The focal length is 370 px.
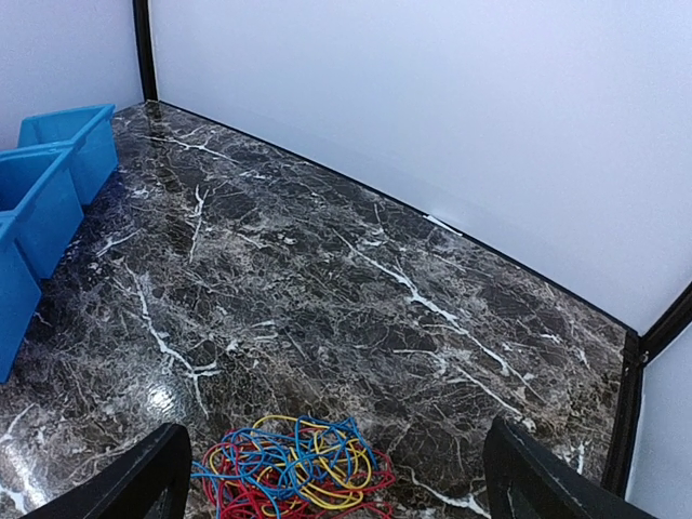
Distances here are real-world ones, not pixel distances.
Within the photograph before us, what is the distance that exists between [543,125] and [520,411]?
0.328 m

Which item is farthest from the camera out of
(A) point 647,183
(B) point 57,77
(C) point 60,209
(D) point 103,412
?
(B) point 57,77

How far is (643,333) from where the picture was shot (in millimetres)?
416

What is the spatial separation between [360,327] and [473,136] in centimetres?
28.9

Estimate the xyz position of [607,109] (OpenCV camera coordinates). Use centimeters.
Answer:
(31.1, -17.3, 32.3)

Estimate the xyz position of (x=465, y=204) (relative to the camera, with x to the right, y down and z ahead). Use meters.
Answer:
(0.188, -0.081, 0.513)

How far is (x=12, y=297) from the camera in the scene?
0.288m

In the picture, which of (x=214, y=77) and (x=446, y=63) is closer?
(x=446, y=63)

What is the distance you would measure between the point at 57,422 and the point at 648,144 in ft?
2.244

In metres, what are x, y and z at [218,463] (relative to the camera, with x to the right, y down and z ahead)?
(-0.093, 0.162, 0.257)

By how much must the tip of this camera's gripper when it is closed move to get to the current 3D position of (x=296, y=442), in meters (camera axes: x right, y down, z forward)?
(-0.032, 0.094, 0.179)

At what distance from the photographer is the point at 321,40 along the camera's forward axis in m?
0.496

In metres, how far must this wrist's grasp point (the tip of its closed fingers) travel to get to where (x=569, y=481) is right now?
0.061

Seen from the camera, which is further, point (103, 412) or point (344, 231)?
point (344, 231)

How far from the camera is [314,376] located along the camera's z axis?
331 mm

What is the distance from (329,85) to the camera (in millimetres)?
537

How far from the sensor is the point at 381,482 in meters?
0.258

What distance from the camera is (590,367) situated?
355 millimetres

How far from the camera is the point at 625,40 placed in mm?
265

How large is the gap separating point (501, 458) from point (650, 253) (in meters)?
0.479

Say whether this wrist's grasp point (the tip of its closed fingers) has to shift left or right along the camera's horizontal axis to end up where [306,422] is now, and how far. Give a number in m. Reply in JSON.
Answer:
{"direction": "left", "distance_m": 0.025}

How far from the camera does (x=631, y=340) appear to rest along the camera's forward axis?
40.0cm

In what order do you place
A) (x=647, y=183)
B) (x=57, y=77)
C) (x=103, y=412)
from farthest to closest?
(x=57, y=77) → (x=647, y=183) → (x=103, y=412)

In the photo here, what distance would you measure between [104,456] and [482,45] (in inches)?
23.00

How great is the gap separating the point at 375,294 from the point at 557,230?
0.271m

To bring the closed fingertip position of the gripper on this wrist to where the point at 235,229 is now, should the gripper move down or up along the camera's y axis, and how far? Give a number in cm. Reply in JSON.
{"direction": "up", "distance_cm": 9.2}

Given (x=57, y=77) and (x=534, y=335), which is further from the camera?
(x=57, y=77)
